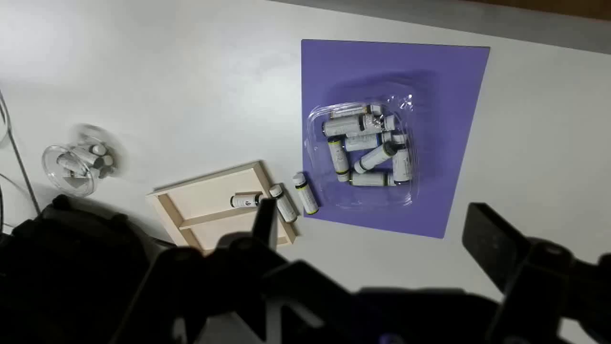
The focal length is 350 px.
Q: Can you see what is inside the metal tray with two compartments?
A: The two-compartment tray is wooden rather than metal, and a small bottle with a white label is in it.
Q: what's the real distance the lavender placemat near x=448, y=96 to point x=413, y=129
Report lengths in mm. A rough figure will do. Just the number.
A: 69
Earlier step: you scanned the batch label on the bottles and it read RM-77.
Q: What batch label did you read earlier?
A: RM-77
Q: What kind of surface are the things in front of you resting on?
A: A white tabletop
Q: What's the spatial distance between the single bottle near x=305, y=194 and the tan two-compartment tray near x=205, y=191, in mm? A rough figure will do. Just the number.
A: 225
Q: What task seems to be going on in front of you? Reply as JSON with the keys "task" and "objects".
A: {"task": "sorting or moving small bottles between containers", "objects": ["small bottles", "clear plastic container", "wooden tray"]}
